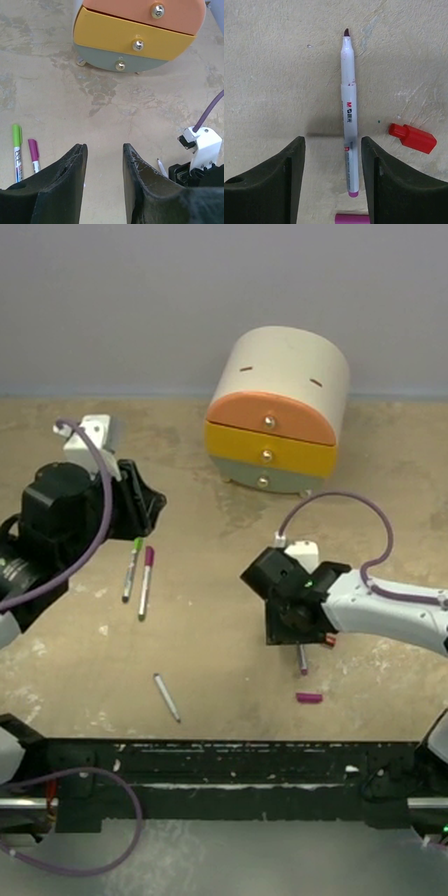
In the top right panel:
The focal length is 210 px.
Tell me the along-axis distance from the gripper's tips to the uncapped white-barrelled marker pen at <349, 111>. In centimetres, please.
1.3
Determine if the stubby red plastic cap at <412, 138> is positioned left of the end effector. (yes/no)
no
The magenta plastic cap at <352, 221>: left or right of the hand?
right
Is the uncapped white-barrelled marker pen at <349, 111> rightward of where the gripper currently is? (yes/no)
yes
